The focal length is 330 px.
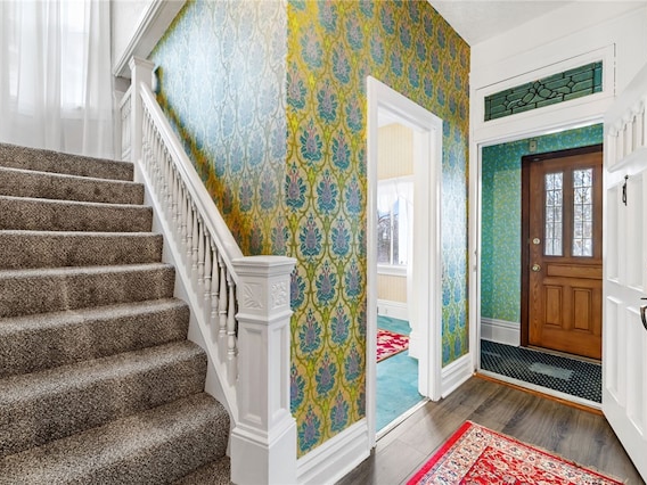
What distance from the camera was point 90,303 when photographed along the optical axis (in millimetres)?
1813

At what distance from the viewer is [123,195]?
8.55ft

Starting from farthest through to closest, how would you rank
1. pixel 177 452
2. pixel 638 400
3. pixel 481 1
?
pixel 481 1, pixel 638 400, pixel 177 452

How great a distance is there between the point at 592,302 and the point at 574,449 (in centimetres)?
192

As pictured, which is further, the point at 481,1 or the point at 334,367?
the point at 481,1

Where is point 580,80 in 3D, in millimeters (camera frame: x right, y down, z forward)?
(1881, -1187, 2355)

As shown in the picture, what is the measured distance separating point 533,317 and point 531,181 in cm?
151

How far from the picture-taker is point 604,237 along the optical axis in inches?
84.3

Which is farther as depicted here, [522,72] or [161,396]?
[522,72]

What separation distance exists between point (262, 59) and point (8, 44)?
329 centimetres

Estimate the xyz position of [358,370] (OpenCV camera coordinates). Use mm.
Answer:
(198, 719, 1850)

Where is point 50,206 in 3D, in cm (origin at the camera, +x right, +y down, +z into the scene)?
(-166, -22, 208)

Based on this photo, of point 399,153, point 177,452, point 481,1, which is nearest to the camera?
point 177,452

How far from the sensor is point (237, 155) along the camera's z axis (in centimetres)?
178

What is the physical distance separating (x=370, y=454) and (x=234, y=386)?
914mm

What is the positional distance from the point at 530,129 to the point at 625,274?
4.39ft

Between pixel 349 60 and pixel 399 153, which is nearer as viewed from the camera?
pixel 349 60

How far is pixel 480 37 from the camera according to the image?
110 inches

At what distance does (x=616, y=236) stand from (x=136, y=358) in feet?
9.22

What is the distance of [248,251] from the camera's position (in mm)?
1665

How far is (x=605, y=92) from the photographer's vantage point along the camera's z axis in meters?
2.24

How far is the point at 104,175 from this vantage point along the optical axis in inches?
113

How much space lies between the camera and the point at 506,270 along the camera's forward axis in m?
3.81
